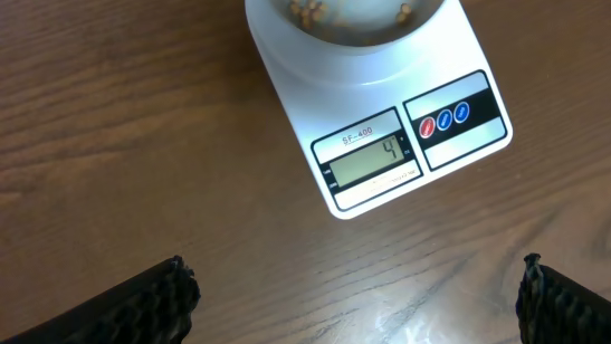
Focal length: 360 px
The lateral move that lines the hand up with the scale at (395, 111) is 2.6 cm to the right.
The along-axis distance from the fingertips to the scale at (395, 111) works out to 18.1 cm.
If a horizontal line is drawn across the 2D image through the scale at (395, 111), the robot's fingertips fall below it.
